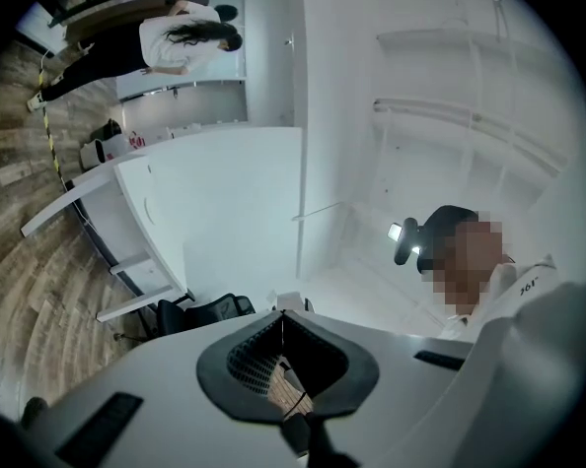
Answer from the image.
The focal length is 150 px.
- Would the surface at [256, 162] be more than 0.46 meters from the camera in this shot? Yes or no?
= yes
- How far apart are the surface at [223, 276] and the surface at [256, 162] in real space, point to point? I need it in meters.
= 1.194
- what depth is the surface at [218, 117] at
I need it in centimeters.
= 172.1
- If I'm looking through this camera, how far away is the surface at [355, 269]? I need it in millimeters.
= 2439
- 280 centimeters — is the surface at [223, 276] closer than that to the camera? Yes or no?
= yes
